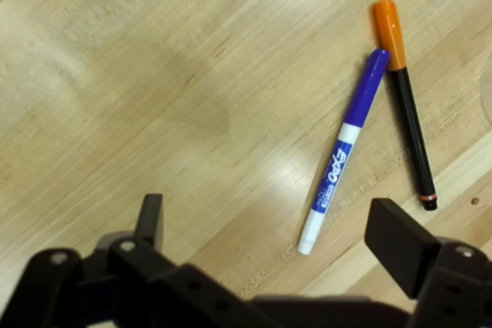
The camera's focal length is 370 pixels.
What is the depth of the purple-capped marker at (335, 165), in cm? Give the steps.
True span ≈ 13.5 cm
Endpoints: (301, 252), (382, 49)
Span in the image = √((382 - 301)² + (252 - 49)²) = 219 px
Depth = focal length × true span / span in the image = 370 × 13.5 / 219 = 22.8 cm
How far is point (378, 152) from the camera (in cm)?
24.7
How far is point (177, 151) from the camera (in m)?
0.22
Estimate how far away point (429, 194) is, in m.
0.25
